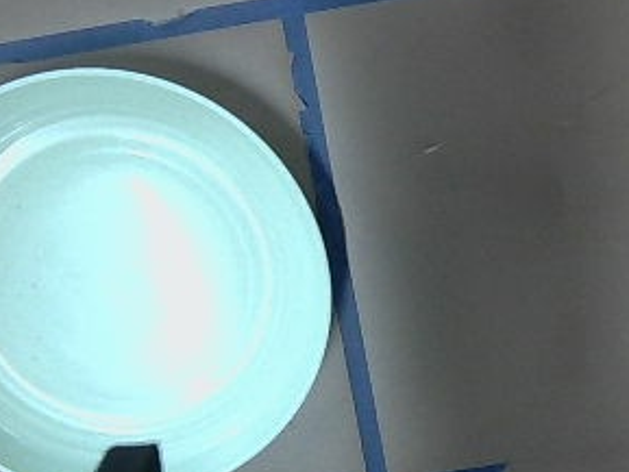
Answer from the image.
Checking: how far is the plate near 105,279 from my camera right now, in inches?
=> 18.6 in
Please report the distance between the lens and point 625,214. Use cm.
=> 45.6 cm
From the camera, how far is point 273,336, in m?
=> 0.468 m
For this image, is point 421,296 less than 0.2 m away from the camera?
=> no
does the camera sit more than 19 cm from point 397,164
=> yes
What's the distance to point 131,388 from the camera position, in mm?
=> 485 mm
